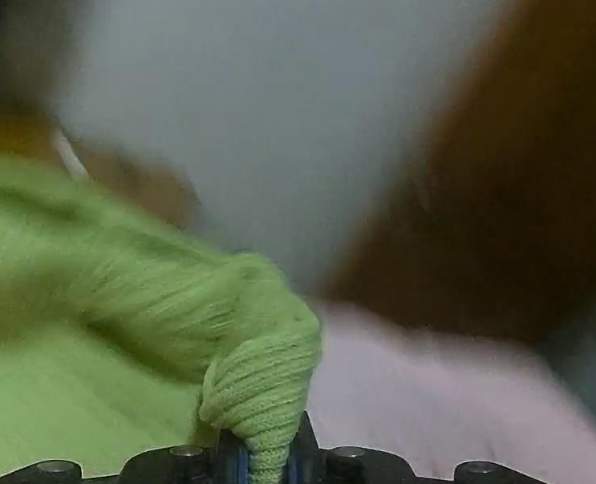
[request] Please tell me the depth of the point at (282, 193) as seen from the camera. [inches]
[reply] 53.5 inches or so.
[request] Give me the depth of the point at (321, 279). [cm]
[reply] It's roughly 141.1 centimeters from the lens.
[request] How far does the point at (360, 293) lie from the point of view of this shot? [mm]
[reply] That's 1405 millimeters.
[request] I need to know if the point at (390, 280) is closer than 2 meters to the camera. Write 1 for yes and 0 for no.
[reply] 1
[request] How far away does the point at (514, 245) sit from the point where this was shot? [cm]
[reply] It's 155.8 centimeters away.
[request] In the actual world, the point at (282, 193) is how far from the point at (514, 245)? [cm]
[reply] I get 66.2 centimeters.
